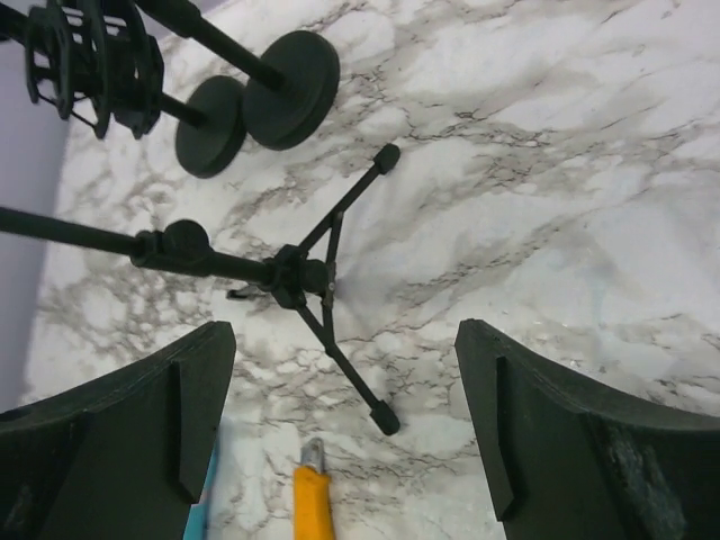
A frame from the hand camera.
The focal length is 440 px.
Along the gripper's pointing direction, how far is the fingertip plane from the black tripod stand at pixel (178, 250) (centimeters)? 6.2 cm.
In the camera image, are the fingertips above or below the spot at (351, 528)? Above.
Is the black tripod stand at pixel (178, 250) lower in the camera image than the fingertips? No.
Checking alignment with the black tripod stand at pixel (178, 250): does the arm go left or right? Left.
